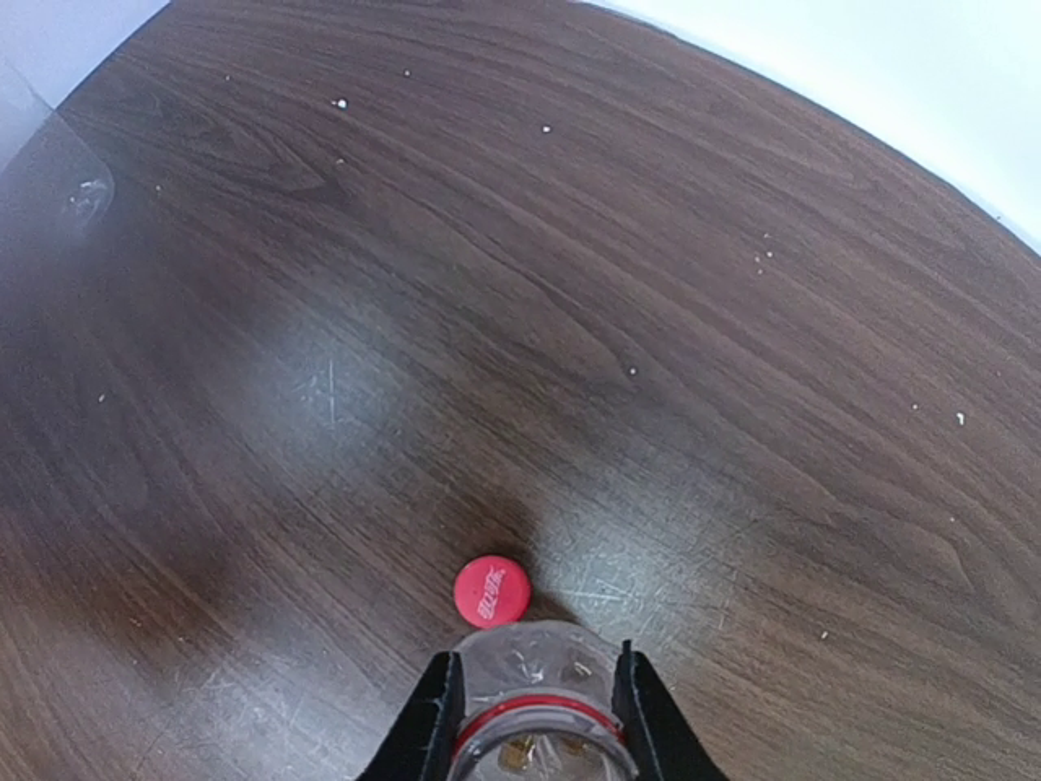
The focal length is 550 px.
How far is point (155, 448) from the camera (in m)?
0.244
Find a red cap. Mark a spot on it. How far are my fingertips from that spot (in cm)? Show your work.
Where the fingertips would meet: pixel (537, 683), depth ~ 9.2 cm
Red cap: pixel (493, 586), depth ~ 20.5 cm
Forward = object depth - fingertip depth = 20.5 - 9.2 = 11.3 cm
Right of the fingertips ~ -1.5 cm
Down from the fingertips ~ 2.3 cm
Total distance = sqrt(forward**2 + right**2 + down**2) = sqrt(11.3**2 + (-1.5)**2 + 2.3**2) = 11.6 cm
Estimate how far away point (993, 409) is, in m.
0.228
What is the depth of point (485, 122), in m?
0.300
